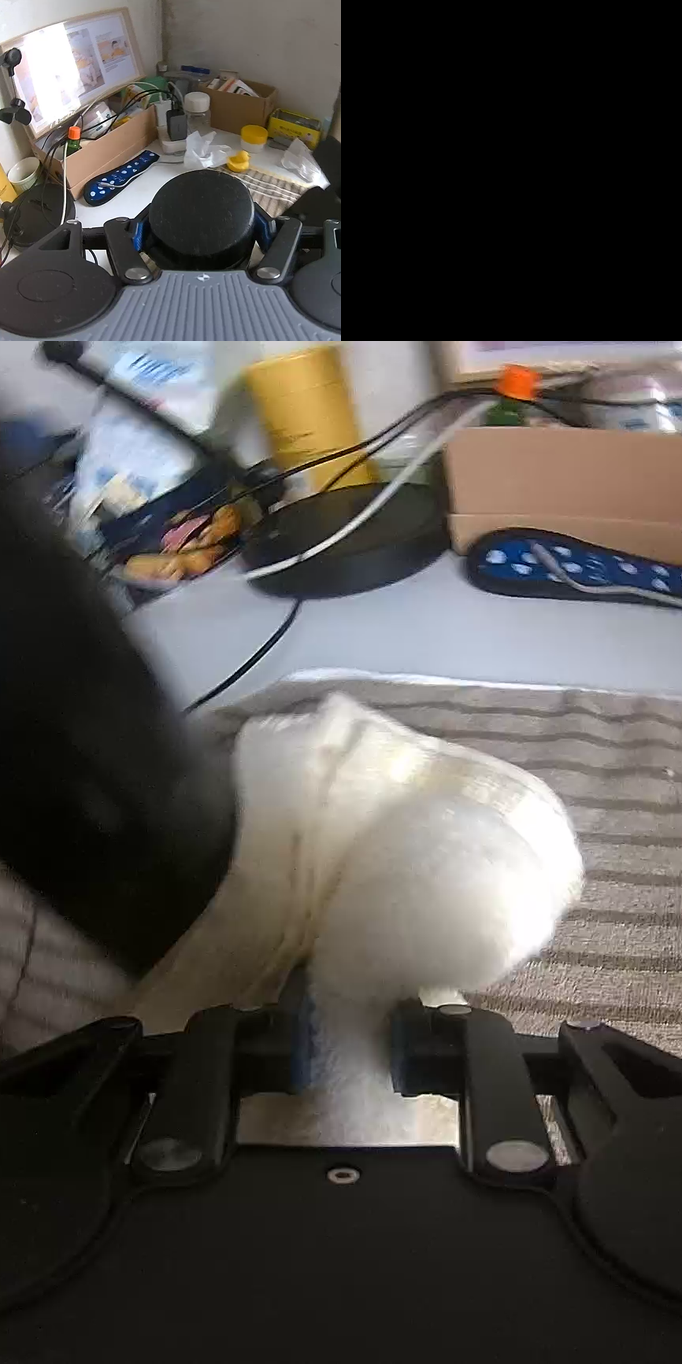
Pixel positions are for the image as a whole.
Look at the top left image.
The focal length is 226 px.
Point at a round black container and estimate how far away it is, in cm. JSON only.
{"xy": [202, 212], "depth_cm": 11.0}
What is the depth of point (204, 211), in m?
0.110
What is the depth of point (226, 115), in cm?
59.0
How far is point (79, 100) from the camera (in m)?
0.464
